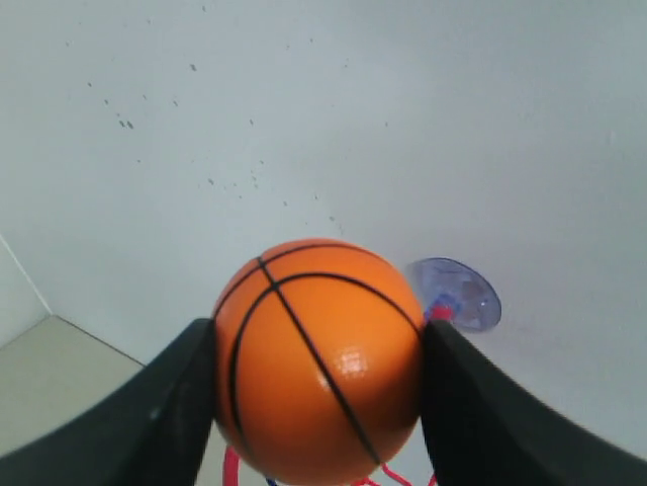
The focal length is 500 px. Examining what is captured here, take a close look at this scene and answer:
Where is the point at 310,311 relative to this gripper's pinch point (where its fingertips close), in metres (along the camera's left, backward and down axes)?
(0.002, 0.019, -0.014)

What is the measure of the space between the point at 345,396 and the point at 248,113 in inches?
6.90

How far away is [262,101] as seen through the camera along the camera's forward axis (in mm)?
233

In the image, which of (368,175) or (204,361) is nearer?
(204,361)

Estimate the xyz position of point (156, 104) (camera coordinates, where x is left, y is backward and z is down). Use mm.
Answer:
(96, -290, -68)

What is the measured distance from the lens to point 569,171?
0.16 metres

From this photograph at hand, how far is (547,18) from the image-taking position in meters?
0.14

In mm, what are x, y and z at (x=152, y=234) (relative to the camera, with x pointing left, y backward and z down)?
(134, -393, 9)

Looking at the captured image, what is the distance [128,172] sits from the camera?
1.182 ft

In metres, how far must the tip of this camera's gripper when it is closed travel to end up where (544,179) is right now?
0.10

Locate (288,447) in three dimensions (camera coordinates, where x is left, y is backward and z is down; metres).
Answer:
(0.007, -0.100, 0.045)

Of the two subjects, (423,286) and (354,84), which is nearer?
(354,84)

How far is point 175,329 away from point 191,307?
72 mm

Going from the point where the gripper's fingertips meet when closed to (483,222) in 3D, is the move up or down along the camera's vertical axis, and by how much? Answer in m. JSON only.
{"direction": "up", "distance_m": 0.032}

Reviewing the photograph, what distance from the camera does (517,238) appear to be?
18.7 cm

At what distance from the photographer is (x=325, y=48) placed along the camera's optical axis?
195 millimetres

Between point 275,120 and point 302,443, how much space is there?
0.17 meters

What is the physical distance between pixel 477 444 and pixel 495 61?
0.12 metres

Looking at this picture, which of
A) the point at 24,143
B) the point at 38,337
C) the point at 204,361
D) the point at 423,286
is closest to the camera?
the point at 204,361

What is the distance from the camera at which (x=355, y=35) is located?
18.4 centimetres

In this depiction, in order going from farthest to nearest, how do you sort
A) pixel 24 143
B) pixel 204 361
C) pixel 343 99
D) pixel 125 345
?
pixel 125 345
pixel 24 143
pixel 343 99
pixel 204 361

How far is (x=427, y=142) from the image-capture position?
0.19 metres

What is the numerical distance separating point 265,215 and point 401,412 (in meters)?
0.19

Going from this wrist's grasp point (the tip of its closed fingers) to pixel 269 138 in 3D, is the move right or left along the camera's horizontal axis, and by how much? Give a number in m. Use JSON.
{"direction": "left", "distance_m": 0.025}

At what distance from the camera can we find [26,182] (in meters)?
0.52

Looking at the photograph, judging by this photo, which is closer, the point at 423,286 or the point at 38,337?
the point at 423,286

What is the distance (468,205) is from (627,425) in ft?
0.36
